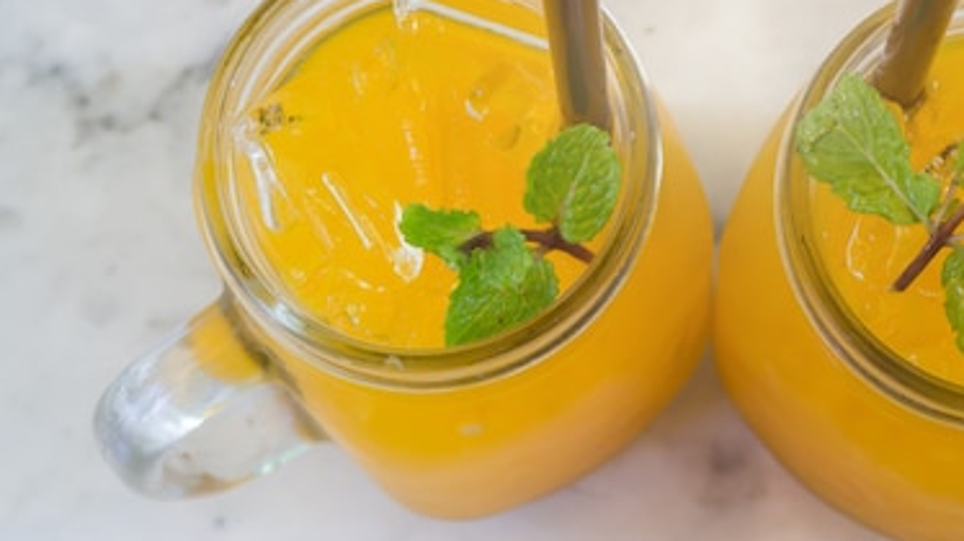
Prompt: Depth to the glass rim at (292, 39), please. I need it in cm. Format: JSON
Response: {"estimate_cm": 46.7}

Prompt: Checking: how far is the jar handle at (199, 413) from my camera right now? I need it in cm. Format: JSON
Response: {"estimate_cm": 47.8}

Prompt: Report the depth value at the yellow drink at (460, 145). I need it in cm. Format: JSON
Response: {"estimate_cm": 46.6}

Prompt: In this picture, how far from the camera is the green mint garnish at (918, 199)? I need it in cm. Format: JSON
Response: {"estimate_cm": 43.2}

